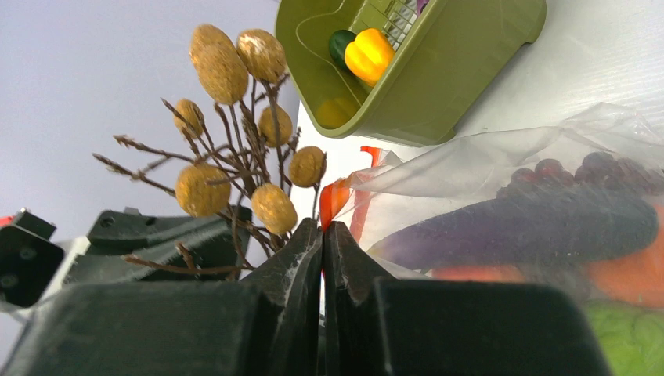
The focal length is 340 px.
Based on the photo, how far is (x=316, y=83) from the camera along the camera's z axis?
524 mm

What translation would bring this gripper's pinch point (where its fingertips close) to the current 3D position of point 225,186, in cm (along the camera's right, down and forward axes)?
(-4.4, -1.8, 0.1)

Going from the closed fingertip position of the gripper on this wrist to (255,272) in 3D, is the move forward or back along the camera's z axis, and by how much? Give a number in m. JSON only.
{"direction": "back", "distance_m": 0.059}

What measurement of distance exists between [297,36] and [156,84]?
350 mm

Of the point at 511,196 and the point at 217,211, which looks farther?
the point at 511,196

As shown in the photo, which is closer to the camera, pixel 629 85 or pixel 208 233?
pixel 208 233

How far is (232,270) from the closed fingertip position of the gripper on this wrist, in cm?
7.6

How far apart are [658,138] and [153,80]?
0.823 m

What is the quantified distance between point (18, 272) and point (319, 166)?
0.658 feet

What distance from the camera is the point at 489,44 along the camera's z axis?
1.131 ft

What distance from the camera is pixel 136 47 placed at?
2.335 ft

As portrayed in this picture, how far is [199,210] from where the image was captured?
14.5 centimetres

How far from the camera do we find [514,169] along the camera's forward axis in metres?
0.341

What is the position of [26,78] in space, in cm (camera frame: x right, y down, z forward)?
(-58.3, -20.7, 64.2)

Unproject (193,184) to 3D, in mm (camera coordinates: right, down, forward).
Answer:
(-57, -1, 141)

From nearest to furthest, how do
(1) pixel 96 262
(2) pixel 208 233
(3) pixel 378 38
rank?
1. (2) pixel 208 233
2. (1) pixel 96 262
3. (3) pixel 378 38

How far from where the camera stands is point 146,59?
2.367 ft

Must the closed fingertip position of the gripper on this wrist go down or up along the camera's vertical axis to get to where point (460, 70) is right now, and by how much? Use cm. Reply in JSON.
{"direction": "up", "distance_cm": 13.9}

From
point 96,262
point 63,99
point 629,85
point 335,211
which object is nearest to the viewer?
point 335,211

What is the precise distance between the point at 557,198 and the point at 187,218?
1.060 feet

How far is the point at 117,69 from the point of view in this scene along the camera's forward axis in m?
0.701

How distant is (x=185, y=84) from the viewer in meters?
0.763

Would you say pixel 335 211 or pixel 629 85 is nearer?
pixel 335 211

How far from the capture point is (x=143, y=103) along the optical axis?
2.394 ft

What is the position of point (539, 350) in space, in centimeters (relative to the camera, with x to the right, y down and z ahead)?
(1.9, 1.5, 3.0)

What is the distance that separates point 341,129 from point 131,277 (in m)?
0.246
